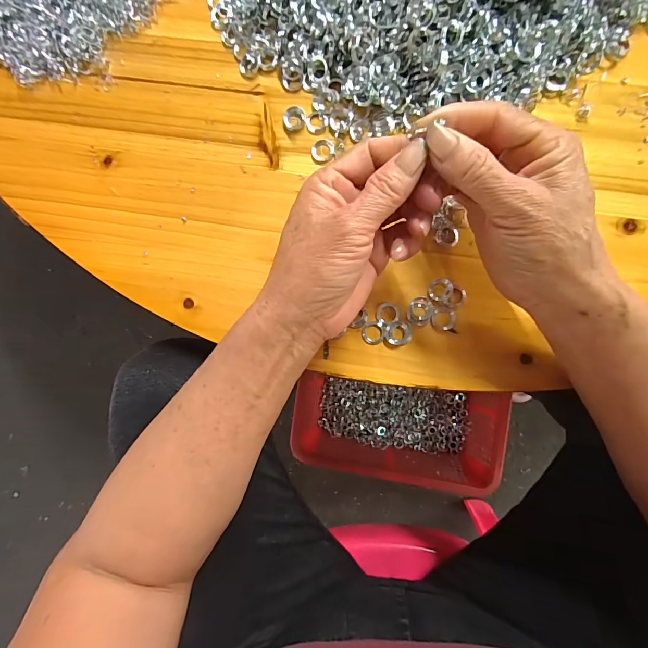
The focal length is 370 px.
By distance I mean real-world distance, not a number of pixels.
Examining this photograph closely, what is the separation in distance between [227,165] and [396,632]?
1.290 ft

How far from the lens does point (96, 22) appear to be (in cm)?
30.2

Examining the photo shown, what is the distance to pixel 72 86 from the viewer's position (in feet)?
1.023

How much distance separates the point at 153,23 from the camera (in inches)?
12.20

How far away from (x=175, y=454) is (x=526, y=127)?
26.3cm

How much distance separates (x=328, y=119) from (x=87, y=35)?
8.32 inches

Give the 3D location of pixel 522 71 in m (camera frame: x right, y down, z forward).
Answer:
(0.138, -0.175, 0.257)

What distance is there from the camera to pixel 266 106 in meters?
0.294

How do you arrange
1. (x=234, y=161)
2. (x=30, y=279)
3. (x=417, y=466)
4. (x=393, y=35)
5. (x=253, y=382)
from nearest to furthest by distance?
(x=253, y=382) < (x=393, y=35) < (x=234, y=161) < (x=417, y=466) < (x=30, y=279)

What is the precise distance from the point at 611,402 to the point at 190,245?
307 millimetres

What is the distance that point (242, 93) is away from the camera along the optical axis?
296mm

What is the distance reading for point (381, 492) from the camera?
73.0 centimetres

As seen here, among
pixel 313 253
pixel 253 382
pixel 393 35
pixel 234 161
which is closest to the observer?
pixel 313 253

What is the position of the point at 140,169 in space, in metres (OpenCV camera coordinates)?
(-0.150, -0.126, 0.301)

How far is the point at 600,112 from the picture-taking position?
0.269 metres

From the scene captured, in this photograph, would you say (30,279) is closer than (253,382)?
No

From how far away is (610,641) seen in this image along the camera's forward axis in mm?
291

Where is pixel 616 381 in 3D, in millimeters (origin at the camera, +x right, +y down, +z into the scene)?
(164, 33, 205)

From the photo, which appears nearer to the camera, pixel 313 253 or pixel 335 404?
pixel 313 253

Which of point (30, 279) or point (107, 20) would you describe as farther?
point (30, 279)

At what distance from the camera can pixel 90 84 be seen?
30.9 cm

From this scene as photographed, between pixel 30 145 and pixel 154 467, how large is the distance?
28.8 centimetres

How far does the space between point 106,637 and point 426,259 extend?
11.84 inches
